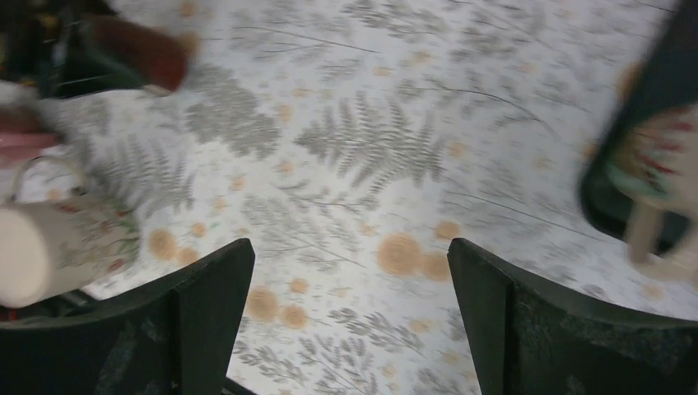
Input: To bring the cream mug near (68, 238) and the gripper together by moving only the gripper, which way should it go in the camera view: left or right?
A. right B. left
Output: B
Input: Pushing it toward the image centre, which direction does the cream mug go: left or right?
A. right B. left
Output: A
